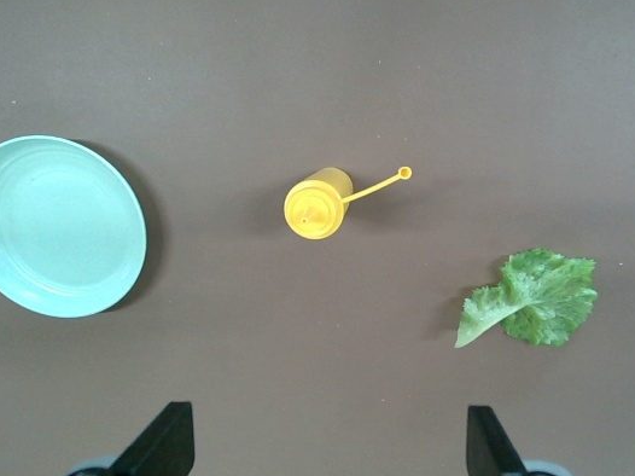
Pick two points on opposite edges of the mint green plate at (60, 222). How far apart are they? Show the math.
True size ≈ 19.5 cm
Opposite edges: (60, 139), (60, 317)
Size in pixels = 317 - 139 = 178 px
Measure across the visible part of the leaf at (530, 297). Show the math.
True size ≈ 14.5 cm
Opposite edges: (466, 299), (597, 296)
Size in pixels = sqrt((597 - 466)^2 + (299 - 296)^2) = 131 px
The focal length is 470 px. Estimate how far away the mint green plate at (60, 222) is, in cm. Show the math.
Depth = focal length * true size / size in pixels = 470 * 19.5 / 178 = 51.5 cm
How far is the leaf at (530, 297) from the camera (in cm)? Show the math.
Depth = focal length * true size / size in pixels = 470 * 14.5 / 131 = 52.0 cm
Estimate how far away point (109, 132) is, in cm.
49.2
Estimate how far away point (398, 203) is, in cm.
50.5
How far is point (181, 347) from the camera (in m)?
0.55
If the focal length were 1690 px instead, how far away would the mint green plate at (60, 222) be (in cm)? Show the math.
Depth = focal length * true size / size in pixels = 1690 * 19.5 / 178 = 185.1 cm
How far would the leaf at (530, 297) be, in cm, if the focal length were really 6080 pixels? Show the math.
Depth = focal length * true size / size in pixels = 6080 * 14.5 / 131 = 673.0 cm
